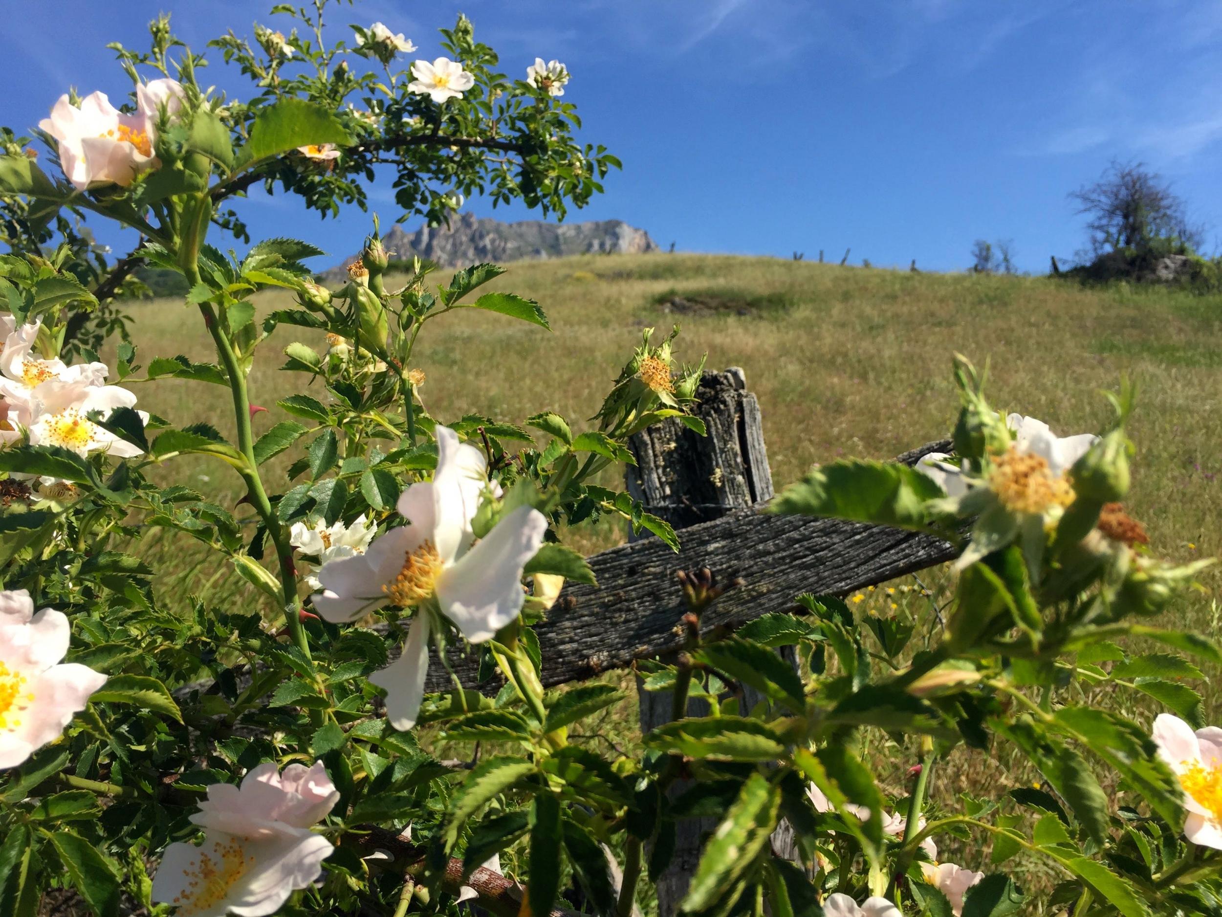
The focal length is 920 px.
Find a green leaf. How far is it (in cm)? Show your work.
Location: (861, 494)
Opposite edges: (780, 494), (941, 494)
Apparent span = 941 - 780 = 161 px
Physical span: about 2.6 cm
Distance from the camera = focal length * physical span / apparent span = 920 * 2.6 / 161 = 14.9 cm
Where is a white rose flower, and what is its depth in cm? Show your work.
Location: (435, 569)
Opposite edges: (372, 681), (484, 461)
Apparent span = sqrt((484 - 372)^2 + (681 - 461)^2) = 247 px
Physical span: about 4.8 cm
Distance from the camera = focal length * physical span / apparent span = 920 * 4.8 / 247 = 17.9 cm
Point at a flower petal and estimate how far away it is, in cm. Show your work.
Location: (491, 576)
Opposite edges: (458, 627), (534, 509)
Apparent span = sqrt((534 - 458)^2 + (627 - 509)^2) = 140 px
Physical span: about 2.5 cm
Distance from the camera = focal length * physical span / apparent span = 920 * 2.5 / 140 = 16.4 cm
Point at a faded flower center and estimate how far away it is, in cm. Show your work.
Location: (1028, 483)
Opposite edges: (993, 467), (1072, 502)
Apparent span = sqrt((1072 - 993)^2 + (502 - 467)^2) = 86 px
Physical span: about 1.3 cm
Distance from the camera = focal length * physical span / apparent span = 920 * 1.3 / 86 = 13.9 cm
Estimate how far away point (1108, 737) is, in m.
0.16
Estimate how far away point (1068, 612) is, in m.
0.15
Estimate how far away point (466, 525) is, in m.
0.18
